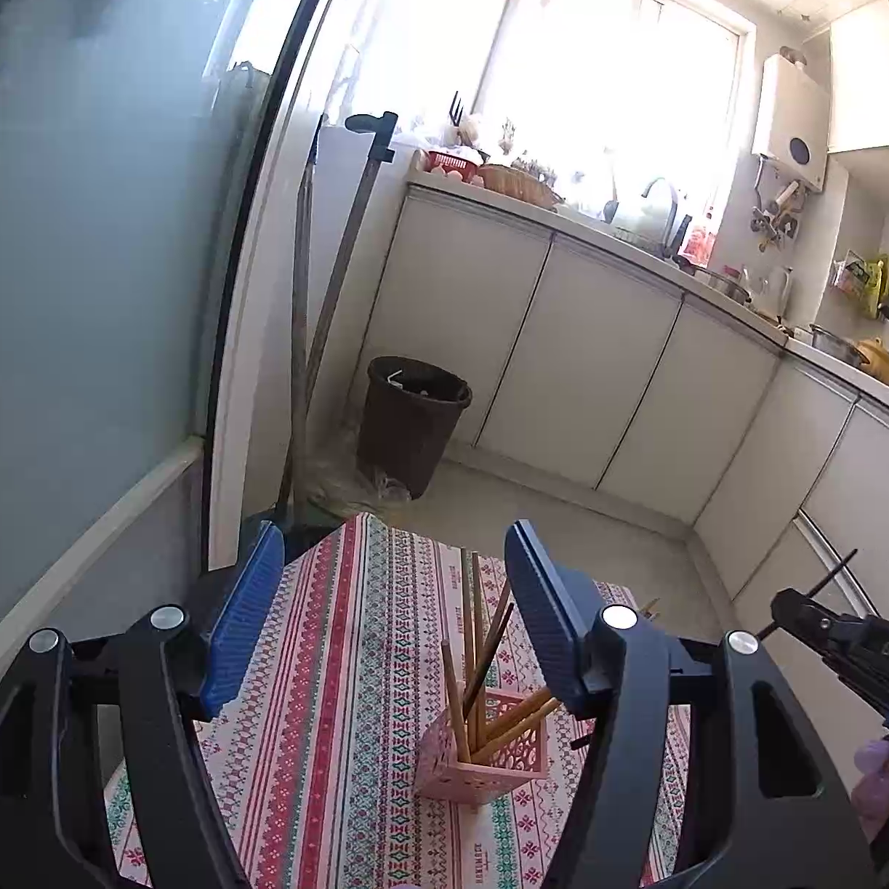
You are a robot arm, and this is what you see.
Q: Measured from the camera, is the dark bin located at (416, 401) closer or farther than the pink lattice holder located at (443, 778)?
(A) closer
(B) farther
A: B
Q: Given the dark bin located at (416, 401), is the pink lattice holder located at (443, 778) down or up from it in the picture?
(A) up
(B) down
A: B
Q: If the fingers spread to 10 cm, is the dark bin located at (416, 401) too wide for them?
(A) No
(B) Yes
A: B
